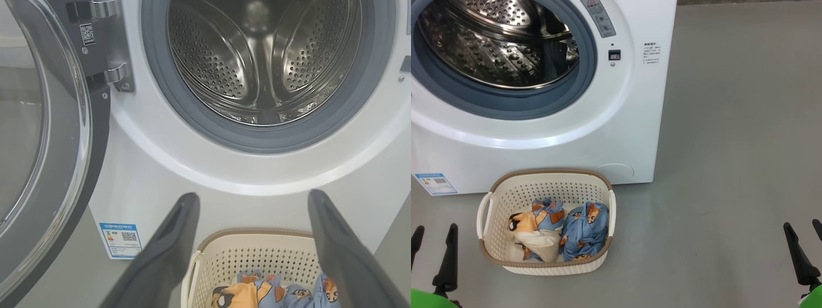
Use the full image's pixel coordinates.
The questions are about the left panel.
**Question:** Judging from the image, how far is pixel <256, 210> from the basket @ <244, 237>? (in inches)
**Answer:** 2.5

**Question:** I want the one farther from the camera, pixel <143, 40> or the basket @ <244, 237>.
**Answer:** basket @ <244, 237>

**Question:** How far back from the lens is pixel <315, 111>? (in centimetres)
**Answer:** 41.4

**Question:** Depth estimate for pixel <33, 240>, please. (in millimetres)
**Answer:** 315

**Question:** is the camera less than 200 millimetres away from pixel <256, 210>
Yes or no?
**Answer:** no

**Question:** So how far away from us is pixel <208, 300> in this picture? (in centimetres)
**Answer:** 47.3

